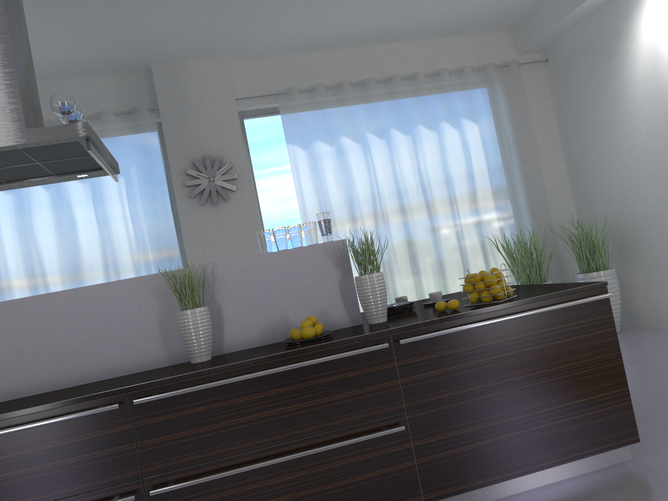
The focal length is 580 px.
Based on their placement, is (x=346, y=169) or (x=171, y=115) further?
(x=346, y=169)

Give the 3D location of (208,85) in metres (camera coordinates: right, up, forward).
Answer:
(-1.26, 1.65, 5.79)

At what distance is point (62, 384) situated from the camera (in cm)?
266

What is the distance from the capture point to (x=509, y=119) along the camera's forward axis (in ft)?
21.4

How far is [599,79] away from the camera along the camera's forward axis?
19.3ft

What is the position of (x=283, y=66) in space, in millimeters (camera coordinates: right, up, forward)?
(-534, 1939, 6107)

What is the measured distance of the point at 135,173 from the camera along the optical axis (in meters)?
5.69

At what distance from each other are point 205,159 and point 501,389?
13.0 ft

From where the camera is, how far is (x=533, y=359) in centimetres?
263

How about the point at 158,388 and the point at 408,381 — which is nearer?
the point at 158,388

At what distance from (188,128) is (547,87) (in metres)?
4.09

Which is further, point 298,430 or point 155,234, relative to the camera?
point 155,234

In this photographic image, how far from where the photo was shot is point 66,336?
2685 millimetres

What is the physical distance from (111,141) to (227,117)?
115cm

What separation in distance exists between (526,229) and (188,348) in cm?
415

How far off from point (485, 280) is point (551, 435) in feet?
2.47

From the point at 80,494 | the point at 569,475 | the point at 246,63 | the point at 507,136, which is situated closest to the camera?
the point at 80,494

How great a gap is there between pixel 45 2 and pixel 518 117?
4.78 m

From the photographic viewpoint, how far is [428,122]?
6283mm

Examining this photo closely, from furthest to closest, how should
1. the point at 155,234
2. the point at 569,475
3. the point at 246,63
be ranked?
1. the point at 246,63
2. the point at 155,234
3. the point at 569,475

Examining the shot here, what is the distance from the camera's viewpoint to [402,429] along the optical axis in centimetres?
243

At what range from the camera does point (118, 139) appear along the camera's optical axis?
5634 millimetres

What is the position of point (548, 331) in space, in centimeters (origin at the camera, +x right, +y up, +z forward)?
(98, -37, 265)
